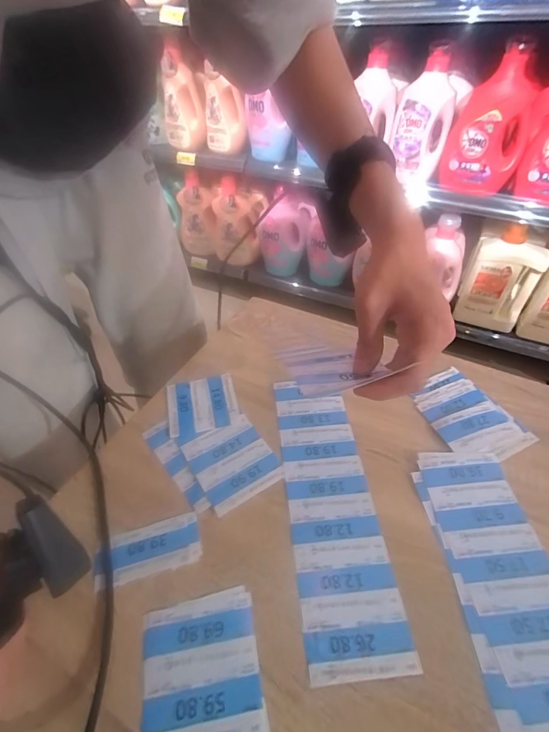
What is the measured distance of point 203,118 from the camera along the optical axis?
120.6 centimetres

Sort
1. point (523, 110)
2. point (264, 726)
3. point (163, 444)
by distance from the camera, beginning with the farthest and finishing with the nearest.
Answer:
point (523, 110)
point (163, 444)
point (264, 726)

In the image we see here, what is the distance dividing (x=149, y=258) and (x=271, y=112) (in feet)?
2.934

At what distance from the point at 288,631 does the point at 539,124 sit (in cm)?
125.9

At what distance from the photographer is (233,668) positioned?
0.810ft

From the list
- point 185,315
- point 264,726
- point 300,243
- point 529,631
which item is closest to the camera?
point 264,726

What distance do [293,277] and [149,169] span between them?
0.957 m

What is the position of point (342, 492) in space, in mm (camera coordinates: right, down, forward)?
(67, 123, 337)

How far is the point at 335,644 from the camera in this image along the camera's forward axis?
25.6 cm

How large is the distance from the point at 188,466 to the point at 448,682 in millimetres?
266

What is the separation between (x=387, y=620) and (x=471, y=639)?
62 mm

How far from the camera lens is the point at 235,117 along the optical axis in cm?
115.2

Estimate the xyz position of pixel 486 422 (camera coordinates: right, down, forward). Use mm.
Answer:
(233, 62, 380)

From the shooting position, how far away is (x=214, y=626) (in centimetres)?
26.3

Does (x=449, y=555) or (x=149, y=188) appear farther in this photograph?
(x=149, y=188)

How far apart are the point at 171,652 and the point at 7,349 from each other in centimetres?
35.5

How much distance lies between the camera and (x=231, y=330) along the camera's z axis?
50.8 centimetres

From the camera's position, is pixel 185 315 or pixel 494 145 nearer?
pixel 185 315

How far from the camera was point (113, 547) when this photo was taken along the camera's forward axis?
0.302 meters

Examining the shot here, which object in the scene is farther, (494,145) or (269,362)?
(494,145)

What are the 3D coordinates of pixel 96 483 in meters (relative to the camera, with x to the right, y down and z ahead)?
(-0.176, 0.117, 0.341)

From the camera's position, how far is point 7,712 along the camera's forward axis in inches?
8.89

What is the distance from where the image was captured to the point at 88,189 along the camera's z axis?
396 millimetres
